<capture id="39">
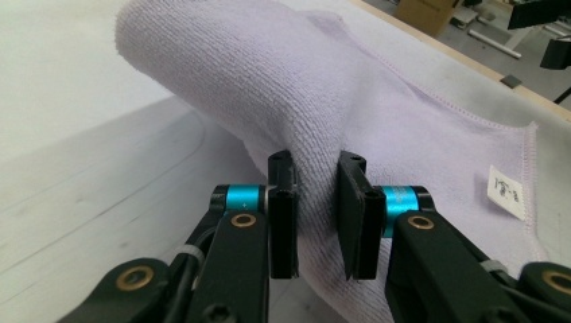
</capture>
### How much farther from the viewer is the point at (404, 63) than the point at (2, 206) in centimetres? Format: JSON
{"value_cm": 19.7}

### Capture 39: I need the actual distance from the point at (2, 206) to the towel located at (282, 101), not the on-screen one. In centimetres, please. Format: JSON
{"value_cm": 12.2}

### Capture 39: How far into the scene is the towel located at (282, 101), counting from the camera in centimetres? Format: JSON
{"value_cm": 9.4}

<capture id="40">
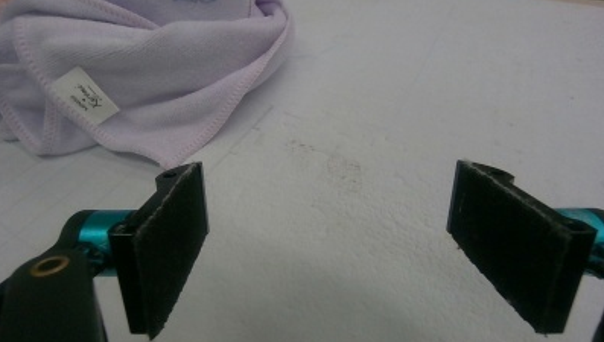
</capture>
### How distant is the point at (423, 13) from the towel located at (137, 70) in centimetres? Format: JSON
{"value_cm": 25.8}

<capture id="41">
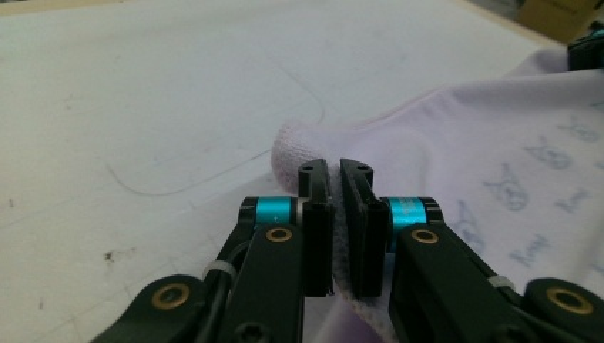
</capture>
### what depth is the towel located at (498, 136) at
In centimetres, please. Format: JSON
{"value_cm": 22.5}

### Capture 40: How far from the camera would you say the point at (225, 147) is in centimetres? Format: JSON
{"value_cm": 19.3}

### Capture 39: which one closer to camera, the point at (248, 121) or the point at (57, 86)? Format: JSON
{"value": "point at (248, 121)"}

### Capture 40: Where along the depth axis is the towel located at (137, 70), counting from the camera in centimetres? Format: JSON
{"value_cm": 18.1}

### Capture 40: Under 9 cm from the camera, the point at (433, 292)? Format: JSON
{"value": false}

